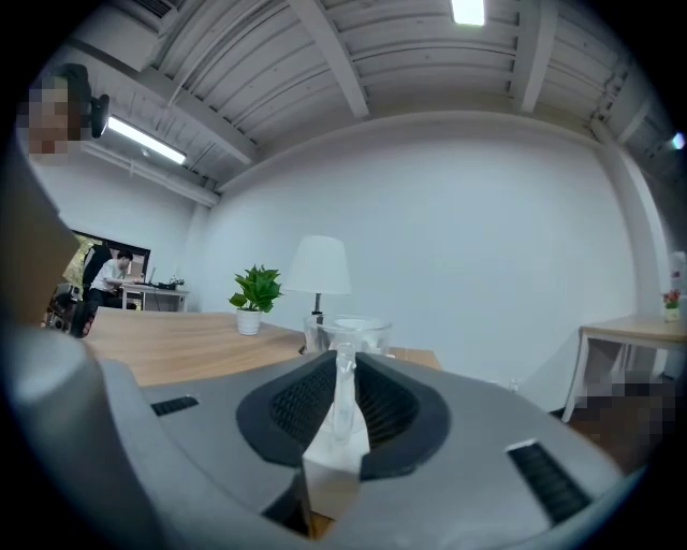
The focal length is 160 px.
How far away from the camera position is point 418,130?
110.5 cm

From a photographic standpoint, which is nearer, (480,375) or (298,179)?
(480,375)

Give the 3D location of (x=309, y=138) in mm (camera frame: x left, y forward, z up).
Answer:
(398, 1493, 1514)

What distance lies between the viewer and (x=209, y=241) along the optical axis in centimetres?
227.9

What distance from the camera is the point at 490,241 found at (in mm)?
824

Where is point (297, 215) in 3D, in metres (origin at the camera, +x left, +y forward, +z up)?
(0.452, 1.468, 0.547)

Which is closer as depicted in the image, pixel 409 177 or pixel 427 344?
pixel 427 344

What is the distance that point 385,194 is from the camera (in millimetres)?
1148

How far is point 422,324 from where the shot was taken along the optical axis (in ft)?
3.101

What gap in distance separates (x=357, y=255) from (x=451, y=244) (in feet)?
2.107

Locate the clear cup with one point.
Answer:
[370, 334]

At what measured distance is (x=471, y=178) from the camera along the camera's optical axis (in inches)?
35.27

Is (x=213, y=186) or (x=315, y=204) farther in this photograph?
(x=213, y=186)

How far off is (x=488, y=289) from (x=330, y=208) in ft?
4.313

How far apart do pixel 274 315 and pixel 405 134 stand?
2.034m

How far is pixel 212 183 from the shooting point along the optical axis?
2520 mm

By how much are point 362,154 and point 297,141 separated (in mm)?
895

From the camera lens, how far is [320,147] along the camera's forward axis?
1.527 meters
